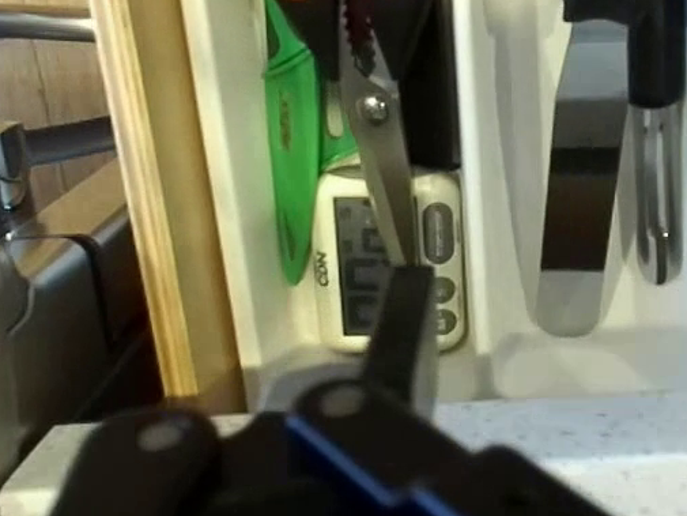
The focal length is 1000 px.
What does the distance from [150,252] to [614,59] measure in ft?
0.602

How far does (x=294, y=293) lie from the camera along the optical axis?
0.442m

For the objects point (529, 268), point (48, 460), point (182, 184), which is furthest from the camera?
point (529, 268)

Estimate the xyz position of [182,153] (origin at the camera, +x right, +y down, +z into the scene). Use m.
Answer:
(-0.058, -0.039, 0.380)

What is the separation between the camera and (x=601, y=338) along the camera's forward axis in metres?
0.420

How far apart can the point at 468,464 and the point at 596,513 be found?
1.4 cm

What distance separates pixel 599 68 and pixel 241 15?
5.49 inches

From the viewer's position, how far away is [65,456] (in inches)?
13.07

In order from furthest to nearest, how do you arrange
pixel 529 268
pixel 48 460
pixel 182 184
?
pixel 529 268 > pixel 182 184 > pixel 48 460

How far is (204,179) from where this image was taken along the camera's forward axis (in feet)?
1.306

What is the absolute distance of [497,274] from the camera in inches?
16.05

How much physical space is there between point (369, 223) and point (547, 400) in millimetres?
129

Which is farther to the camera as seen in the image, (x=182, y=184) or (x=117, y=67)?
(x=182, y=184)

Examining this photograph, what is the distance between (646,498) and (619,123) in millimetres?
155

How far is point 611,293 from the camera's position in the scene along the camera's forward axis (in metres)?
0.425

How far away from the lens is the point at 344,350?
1.461 feet

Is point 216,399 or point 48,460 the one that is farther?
point 216,399

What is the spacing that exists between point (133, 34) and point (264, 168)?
0.095 m

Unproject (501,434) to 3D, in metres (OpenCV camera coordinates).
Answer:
(0.048, 0.054, 0.304)

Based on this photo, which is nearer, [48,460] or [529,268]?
[48,460]

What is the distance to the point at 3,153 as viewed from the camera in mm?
435

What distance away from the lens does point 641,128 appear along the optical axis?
0.390 meters

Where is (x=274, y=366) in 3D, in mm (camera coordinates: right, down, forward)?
(-28, 45, 432)
